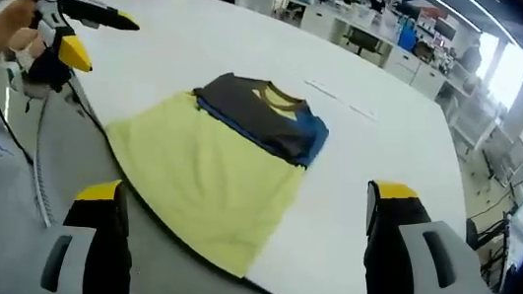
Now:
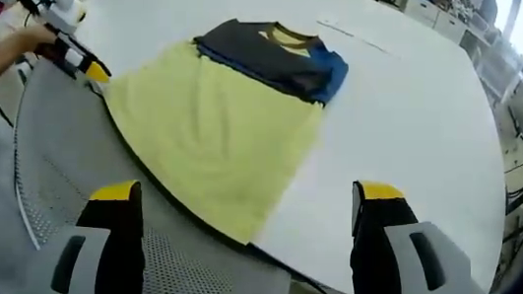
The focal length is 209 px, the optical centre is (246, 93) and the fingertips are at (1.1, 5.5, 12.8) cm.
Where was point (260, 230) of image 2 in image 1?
[251, 267]
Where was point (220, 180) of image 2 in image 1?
[217, 226]
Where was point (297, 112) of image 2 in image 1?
[283, 174]
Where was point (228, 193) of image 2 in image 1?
[223, 237]
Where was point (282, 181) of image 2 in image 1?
[268, 230]
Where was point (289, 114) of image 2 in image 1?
[275, 175]
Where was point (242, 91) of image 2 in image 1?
[236, 149]
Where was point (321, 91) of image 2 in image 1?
[304, 155]
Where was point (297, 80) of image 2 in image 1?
[284, 143]
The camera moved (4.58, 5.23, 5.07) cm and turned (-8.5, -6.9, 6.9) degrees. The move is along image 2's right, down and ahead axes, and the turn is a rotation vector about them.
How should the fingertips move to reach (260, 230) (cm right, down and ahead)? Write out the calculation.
Same point in image 1: (251, 267)
Lens distortion: too large to triangulate
Depth by eye ≈ 19.8 cm
Right of the camera ≈ 1.6 cm
Down from the camera ≈ 15.3 cm
Offset = (right, down, depth) - fingertips = (1.6, 15.3, 19.8) - (1.1, 5.5, 12.8) = (0.5, 9.8, 7.0) cm
Between the fingers? no
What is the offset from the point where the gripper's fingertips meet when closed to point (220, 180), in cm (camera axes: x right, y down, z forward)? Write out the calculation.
Same point in image 1: (217, 226)
Lens distortion: noticeable, but triangulation still works here
With the camera's turn undone = (217, 226) rotated by (8.5, 6.9, -6.9) degrees = (257, 186)
Parallax in x = 257 - 220 = 37 px
Pixels from centre = 257 - 246 = 11 px
Depth = (focal length × move right - pixels from centre × move ahead) / parallax = (209 × 4.58 - 11 × 5.07) / 37 = (957.22 - 55.77) / 37 = 901.45 / 37 = 24.4 cm
Right of the camera ≈ -3.2 cm
Down from the camera ≈ 10.8 cm
Offset = (right, down, depth) - fingertips = (-3.2, 10.8, 24.4) - (1.1, 5.5, 12.8) = (-4.3, 5.3, 11.6) cm
Between the fingers? no
